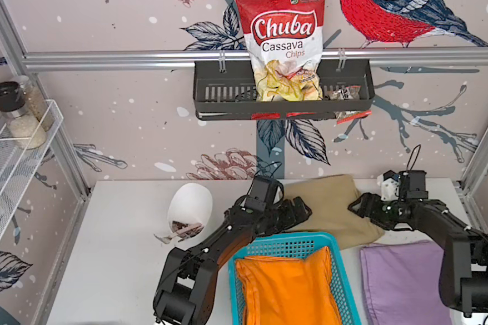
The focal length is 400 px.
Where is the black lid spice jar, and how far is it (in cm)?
(26, 133), 84.4 cm
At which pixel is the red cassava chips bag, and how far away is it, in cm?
(285, 59), 85.4 cm
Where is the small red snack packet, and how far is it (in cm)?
(362, 114), 91.8 cm
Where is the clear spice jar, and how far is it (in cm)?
(37, 103), 87.1 cm
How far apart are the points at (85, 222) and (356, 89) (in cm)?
82.3
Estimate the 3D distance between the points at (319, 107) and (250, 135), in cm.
30.7
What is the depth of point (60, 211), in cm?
119.9
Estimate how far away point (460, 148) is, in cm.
121.2
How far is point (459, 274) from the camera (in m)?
0.672
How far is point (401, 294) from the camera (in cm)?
96.8
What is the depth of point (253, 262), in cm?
97.6
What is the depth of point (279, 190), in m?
0.954
